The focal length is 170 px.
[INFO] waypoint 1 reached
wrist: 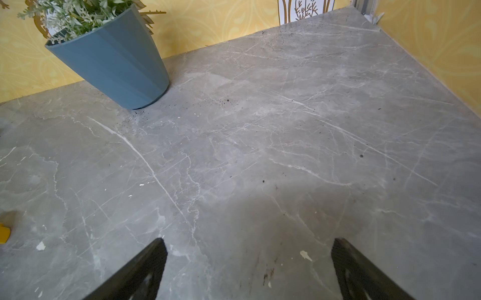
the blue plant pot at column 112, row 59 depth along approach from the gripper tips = 217mm
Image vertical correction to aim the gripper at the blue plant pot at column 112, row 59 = up
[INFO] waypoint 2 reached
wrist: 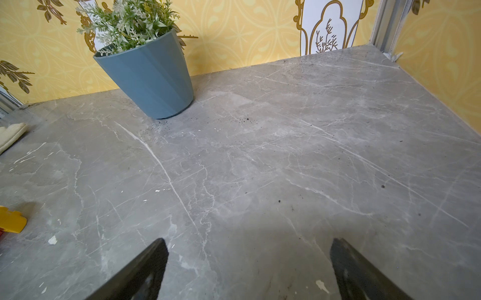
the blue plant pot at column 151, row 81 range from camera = 286mm
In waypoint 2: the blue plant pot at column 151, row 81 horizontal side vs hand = left
